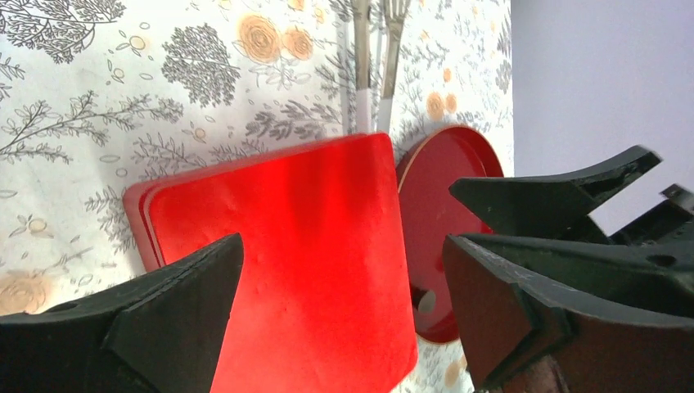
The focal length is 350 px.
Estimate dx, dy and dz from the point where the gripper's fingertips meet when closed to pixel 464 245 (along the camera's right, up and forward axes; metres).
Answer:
(0.044, 0.003, -0.022)

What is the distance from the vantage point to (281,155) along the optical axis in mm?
251

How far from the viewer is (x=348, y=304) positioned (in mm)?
296

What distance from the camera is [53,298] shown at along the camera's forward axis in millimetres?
219

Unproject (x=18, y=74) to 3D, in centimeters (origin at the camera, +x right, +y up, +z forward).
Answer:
(-19.3, 7.3, 20.4)

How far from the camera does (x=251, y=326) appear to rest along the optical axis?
0.778 feet

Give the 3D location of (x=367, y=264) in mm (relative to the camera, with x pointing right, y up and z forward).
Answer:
(17, -57, 309)

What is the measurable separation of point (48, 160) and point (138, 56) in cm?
9.0

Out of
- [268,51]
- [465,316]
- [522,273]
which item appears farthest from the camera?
[268,51]

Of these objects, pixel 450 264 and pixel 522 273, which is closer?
pixel 522 273

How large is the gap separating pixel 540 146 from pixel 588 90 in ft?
0.40

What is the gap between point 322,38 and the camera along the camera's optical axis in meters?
0.35

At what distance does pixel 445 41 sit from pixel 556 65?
0.28 m

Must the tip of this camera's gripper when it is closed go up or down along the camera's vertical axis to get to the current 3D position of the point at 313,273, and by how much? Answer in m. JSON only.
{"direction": "down", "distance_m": 0.037}

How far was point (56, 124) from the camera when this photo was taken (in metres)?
0.22

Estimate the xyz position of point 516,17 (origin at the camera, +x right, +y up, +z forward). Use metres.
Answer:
(0.317, 0.344, 0.656)

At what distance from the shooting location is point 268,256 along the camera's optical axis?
24.2cm

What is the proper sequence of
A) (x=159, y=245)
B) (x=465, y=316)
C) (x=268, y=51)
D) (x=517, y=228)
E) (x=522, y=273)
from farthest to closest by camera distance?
(x=268, y=51), (x=517, y=228), (x=159, y=245), (x=465, y=316), (x=522, y=273)

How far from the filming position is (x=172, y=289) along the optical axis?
0.09 m

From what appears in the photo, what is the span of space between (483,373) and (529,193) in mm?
162

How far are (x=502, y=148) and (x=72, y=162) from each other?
1.963 feet

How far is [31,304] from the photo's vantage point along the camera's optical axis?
0.21m

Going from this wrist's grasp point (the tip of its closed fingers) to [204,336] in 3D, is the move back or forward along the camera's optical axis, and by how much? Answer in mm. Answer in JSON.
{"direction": "back", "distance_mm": 41}

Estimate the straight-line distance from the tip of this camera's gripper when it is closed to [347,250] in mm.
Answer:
143

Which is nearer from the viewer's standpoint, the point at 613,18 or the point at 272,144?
the point at 272,144

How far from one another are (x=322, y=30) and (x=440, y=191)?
0.863 ft

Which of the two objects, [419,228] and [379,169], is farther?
[419,228]
